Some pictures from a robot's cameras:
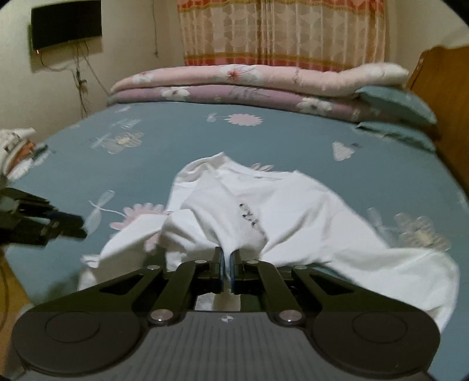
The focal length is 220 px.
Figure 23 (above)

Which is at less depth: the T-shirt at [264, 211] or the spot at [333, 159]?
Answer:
The T-shirt at [264, 211], I think.
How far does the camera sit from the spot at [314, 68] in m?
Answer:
The camera is 1.83 m from the spot at [314, 68].
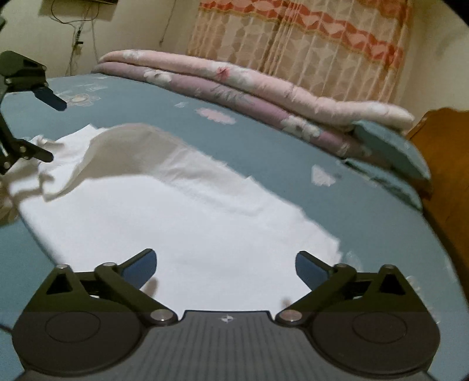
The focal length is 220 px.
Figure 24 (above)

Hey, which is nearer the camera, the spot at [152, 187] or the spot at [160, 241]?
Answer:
Should be the spot at [160, 241].
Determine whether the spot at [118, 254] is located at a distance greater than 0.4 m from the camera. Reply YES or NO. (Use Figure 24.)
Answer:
NO.
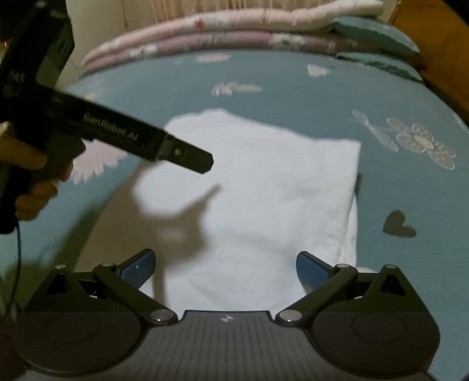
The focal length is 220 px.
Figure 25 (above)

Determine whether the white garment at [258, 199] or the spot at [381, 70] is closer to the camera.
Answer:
Looks like the white garment at [258, 199].
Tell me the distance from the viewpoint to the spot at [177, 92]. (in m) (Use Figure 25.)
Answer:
That's 0.45 m.
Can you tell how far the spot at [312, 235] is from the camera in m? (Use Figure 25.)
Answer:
Roughly 0.15 m from the viewpoint.
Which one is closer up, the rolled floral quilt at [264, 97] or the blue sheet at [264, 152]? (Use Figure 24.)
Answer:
It looks like the blue sheet is nearer.
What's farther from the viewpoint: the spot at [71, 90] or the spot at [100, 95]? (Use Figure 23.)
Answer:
the spot at [100, 95]
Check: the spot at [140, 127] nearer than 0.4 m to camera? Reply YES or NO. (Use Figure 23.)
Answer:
NO.
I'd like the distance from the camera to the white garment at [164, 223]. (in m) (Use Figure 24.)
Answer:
Estimated at 0.22 m.
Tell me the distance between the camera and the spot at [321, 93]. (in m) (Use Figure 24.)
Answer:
Roughly 1.87 m from the viewpoint.
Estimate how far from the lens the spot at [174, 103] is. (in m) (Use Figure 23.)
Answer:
Approximately 1.10 m.
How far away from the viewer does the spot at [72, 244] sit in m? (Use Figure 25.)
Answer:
It's about 0.19 m away.
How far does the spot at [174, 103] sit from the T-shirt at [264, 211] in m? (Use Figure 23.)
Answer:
That's roughly 0.97 m.
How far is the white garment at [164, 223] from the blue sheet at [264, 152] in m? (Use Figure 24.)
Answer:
Close to 0.37 m.
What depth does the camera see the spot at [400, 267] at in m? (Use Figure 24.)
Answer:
Somewhere near 0.29 m.
